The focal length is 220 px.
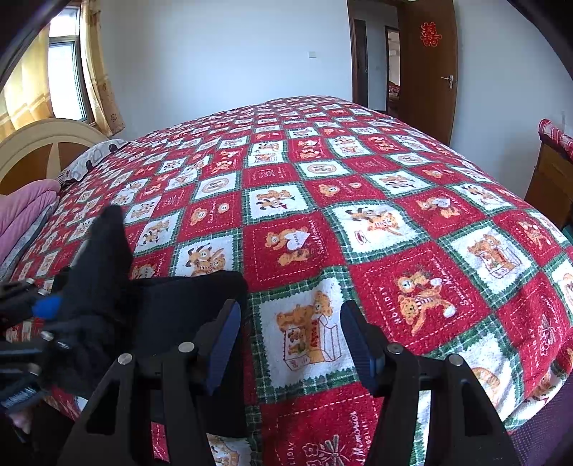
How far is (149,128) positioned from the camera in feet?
5.926

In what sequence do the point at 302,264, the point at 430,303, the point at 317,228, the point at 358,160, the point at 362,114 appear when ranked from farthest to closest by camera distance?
the point at 362,114 > the point at 358,160 > the point at 317,228 > the point at 302,264 > the point at 430,303

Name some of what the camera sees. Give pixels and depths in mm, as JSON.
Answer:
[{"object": "pants", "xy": [179, 305], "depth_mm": 186}]

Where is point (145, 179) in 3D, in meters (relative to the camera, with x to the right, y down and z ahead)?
(-0.390, -0.185, 0.487)

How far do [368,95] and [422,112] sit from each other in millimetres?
1790

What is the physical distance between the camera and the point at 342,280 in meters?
0.175

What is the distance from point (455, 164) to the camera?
0.343 meters

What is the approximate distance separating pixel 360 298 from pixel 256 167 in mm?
327

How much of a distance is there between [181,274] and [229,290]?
74 millimetres

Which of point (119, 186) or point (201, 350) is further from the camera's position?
point (119, 186)

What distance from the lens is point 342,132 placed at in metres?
0.546

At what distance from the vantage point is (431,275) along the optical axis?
0.154 meters

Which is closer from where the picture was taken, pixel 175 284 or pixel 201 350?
pixel 201 350

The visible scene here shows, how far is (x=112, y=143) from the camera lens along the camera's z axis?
97.9 centimetres

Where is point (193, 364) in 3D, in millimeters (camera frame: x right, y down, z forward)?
(-35, 43, 67)

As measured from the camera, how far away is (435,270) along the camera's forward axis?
15.5cm

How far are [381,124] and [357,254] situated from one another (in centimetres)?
66.3

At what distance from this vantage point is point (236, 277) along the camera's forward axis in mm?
193
